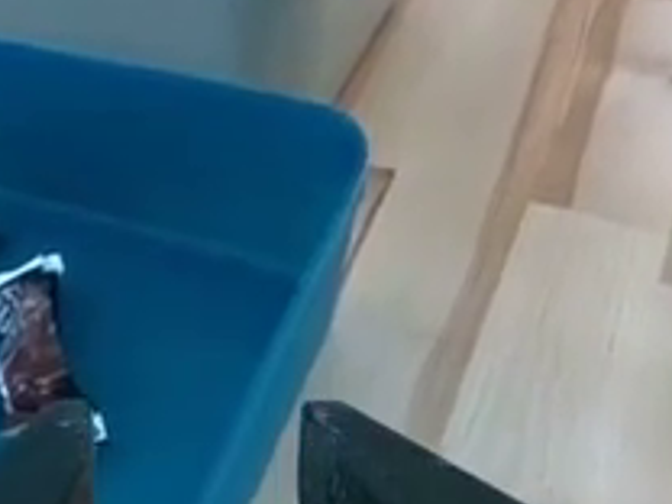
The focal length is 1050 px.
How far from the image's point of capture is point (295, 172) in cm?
31.2

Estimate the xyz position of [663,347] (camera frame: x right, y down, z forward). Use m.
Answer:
(0.091, 0.028, 0.329)

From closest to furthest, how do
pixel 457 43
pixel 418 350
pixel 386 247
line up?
pixel 418 350 → pixel 386 247 → pixel 457 43

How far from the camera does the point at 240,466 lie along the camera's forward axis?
247 mm

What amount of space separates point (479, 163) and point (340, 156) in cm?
9.3

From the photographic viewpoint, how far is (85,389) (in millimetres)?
311

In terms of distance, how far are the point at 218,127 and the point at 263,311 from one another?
61 mm

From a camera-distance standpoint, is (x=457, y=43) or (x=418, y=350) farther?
(x=457, y=43)

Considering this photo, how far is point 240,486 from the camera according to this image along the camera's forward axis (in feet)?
0.845

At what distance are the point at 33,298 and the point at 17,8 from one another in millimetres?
106

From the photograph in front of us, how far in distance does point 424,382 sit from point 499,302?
0.039 meters

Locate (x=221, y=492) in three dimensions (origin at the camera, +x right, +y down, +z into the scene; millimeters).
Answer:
(-26, 53, 233)

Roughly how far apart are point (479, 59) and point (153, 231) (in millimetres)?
144

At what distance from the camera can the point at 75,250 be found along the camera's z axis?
347mm

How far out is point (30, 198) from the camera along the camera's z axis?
0.359 metres

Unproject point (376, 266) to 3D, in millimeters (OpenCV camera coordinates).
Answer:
(11, 5, 346)

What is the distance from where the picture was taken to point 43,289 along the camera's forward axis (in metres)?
0.317

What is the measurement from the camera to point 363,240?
1.161 feet

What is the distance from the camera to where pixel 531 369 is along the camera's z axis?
0.322 m

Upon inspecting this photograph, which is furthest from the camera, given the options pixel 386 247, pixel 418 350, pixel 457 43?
pixel 457 43

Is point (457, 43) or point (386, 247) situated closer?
point (386, 247)
